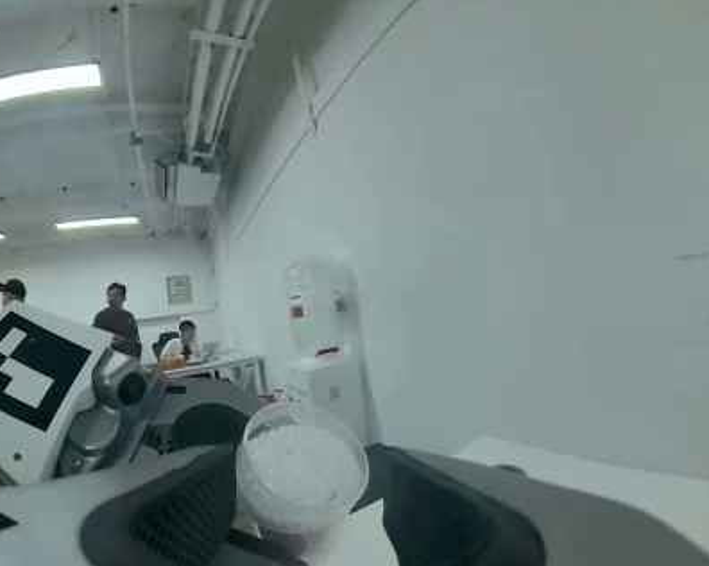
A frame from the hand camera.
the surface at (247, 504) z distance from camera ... 9.0 cm
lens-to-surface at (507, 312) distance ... 68.7 cm
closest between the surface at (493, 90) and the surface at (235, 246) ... The surface at (493, 90)
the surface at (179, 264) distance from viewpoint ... 429.7 cm
